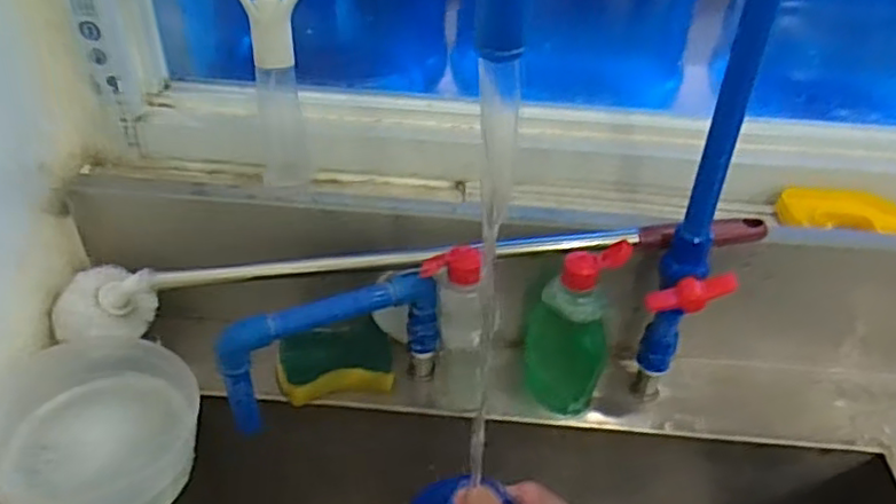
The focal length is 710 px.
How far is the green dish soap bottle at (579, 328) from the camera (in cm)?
59.0
